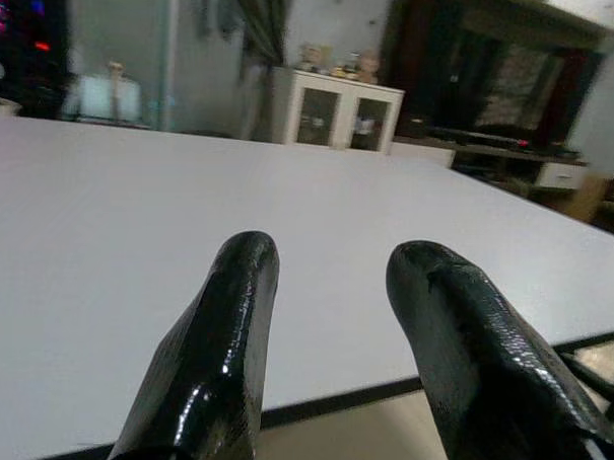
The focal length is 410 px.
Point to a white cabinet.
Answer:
(334, 112)

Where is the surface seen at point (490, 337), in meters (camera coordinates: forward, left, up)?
(0.062, -0.028, -0.016)

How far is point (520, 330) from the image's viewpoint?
0.211 ft

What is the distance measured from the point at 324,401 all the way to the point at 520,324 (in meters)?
0.160

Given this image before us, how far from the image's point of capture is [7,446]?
0.505ft

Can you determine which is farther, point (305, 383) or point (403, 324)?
point (305, 383)

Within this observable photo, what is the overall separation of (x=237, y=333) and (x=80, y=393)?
0.159 metres

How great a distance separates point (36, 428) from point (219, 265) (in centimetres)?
14.1

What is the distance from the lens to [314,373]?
22.3cm

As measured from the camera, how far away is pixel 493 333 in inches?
2.48

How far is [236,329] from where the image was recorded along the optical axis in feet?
0.210

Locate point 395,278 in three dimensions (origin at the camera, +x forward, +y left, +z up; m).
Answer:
(0.099, -0.021, -0.012)

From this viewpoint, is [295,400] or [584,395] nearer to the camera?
[584,395]

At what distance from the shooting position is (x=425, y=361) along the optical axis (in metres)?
0.081

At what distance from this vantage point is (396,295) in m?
0.099

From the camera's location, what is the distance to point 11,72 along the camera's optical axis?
93.5 cm

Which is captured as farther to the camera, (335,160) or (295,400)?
(335,160)
